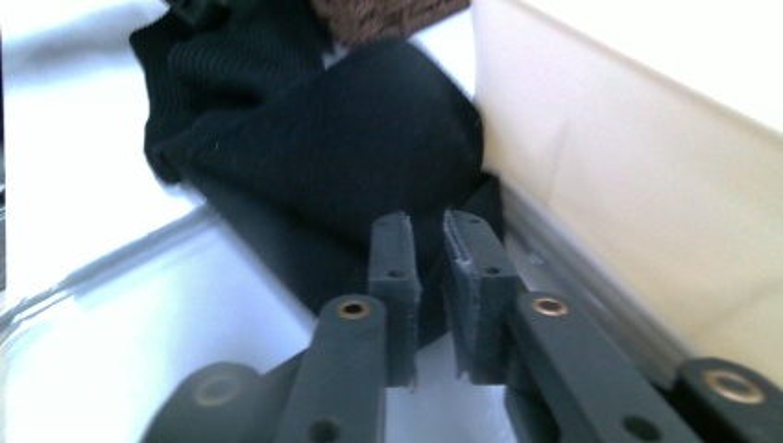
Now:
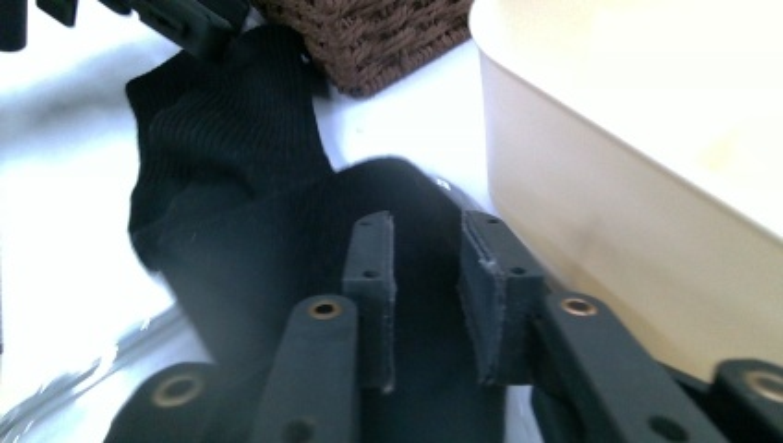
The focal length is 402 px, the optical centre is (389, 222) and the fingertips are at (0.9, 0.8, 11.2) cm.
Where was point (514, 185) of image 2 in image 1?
[505, 106]
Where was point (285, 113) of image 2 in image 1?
[295, 58]
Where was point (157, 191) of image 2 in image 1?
[172, 119]
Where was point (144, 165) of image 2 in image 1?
[156, 100]
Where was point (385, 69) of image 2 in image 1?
[385, 27]
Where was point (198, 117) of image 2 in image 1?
[213, 51]
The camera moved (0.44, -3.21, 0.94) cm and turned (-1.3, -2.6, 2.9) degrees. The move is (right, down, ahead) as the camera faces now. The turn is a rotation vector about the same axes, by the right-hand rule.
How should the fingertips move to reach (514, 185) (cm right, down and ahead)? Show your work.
In image 1: (505, 106)
Lens distortion: small
With the camera's turn undone = (505, 106) rotated by (1.3, 2.6, -2.9) degrees = (520, 88)
Parallax in y = 88 - 185 = -97 px
Pixels from centre = 88 - 222 = -134 px
Depth = (focal length * move down - pixels from centre * move ahead) / parallax = (402 * (-3.21) - (-134) * 0.94) / (-97) = (-1290.42 - (-125.96)) / (-97) = -1164.46 / (-97) = 12.0 cm
Right of the camera = (x - centre x) * depth / focal length = (514 - 389) * 12.0 / 402 = 3.7 cm
Down from the camera = (y - centre y) * depth / focal length = (185 - 222) * 12.0 / 402 = -1.1 cm
Offset = (right, down, depth) - fingertips = (3.7, -1.1, 12.0) - (0.9, 0.8, 11.2) = (2.8, -1.9, 0.8) cm
Between the fingers? maybe
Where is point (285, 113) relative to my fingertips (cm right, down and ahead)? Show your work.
In image 1: (295, 58)
Lens distortion: small
With the camera's turn undone = (295, 58) rotated by (1.3, 2.6, -2.9) degrees = (305, 53)
Parallax in y = 53 - 113 = -60 px
Pixels from centre = 53 - 222 = -169 px
Depth = (focal length * move down - pixels from centre * move ahead) / parallax = (402 * (-3.21) - (-169) * 0.94) / (-60) = (-1290.42 - (-158.86)) / (-60) = -1131.56 / (-60) = 18.9 cm
Right of the camera = (x - centre x) * depth / focal length = (285 - 389) * 18.9 / 402 = -4.9 cm
Down from the camera = (y - centre y) * depth / focal length = (113 - 222) * 18.9 / 402 = -5.1 cm
Offset = (right, down, depth) - fingertips = (-4.9, -5.1, 18.9) - (0.9, 0.8, 11.2) = (-5.8, -5.9, 7.7) cm
Between the fingers? no
